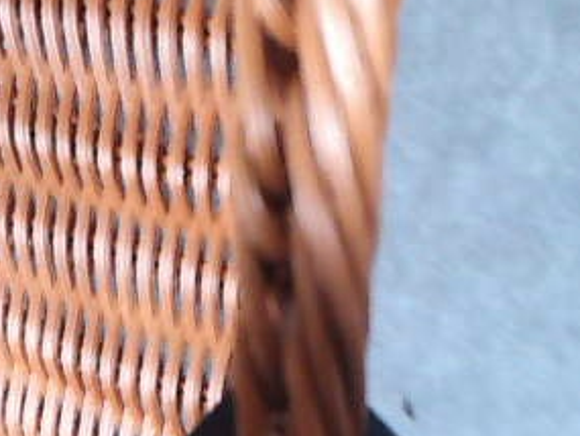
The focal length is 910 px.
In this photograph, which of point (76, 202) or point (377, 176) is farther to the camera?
point (76, 202)

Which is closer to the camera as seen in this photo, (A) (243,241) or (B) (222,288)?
(A) (243,241)

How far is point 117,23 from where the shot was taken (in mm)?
167

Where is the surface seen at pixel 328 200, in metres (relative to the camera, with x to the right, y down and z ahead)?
(0.004, -0.002, 0.088)

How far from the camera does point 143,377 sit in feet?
0.577

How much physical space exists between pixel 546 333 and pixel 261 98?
18.1cm

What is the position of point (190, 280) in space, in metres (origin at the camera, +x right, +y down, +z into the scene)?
(-0.018, 0.011, 0.165)

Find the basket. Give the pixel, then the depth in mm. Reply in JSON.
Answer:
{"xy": [306, 45], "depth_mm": 86}

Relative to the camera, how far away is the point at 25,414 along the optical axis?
19.7 centimetres

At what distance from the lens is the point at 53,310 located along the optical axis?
188mm

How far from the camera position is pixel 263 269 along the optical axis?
94 mm

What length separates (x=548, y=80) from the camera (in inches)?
9.60

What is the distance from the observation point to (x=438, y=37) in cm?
25.4

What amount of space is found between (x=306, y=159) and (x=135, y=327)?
0.317ft

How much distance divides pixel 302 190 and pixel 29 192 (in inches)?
4.48

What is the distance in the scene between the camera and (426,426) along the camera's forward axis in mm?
267

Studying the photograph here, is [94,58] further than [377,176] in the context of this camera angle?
Yes
